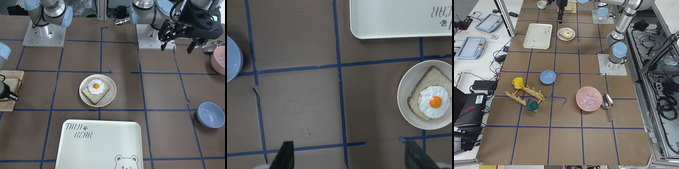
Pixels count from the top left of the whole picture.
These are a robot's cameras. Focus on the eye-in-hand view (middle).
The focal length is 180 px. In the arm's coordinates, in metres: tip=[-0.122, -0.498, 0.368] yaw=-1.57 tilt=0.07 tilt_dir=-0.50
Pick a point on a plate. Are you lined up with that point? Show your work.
Plate: at (405, 107)
Going straight down, the gripper lands at: (334, 93)
Offset right in the image ≈ 0.202 m
Offset up in the image ≈ -0.043 m
Image right, in the arm's axes = (cos(yaw), sin(yaw)) = (cos(-1.57), sin(-1.57)) = (0.001, -1.000)
Image up, in the arm's axes = (-sin(yaw), cos(yaw)) = (1.000, 0.001)
Move = offset right × image right + offset up × image up = 0.202 × (0.001, -1.000) + (-0.043) × (1.000, 0.001) = (-0.043, -0.202) m
Goal = tip + move = (-0.122, -0.498) + (-0.043, -0.202) = (-0.165, -0.700) m
Distance to move = √((-0.043)² + (-0.202)²) = 0.207 m
Lined up (within 0.02 m)? 0.207 ≥ 0.02, so no
